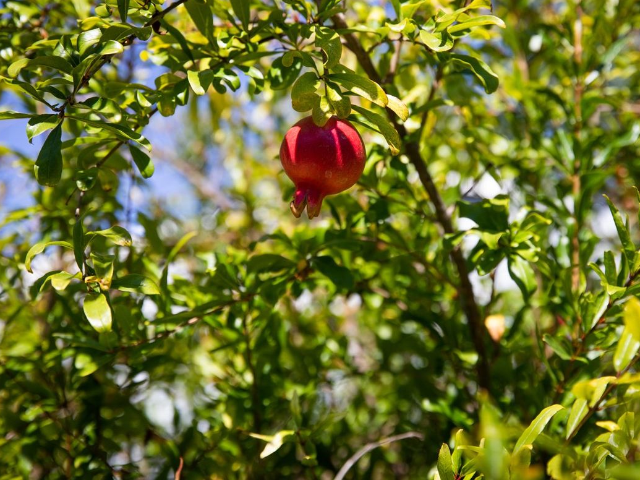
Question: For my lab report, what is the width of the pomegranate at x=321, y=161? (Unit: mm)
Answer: 67 mm

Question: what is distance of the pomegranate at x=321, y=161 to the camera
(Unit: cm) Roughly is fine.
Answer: 56 cm

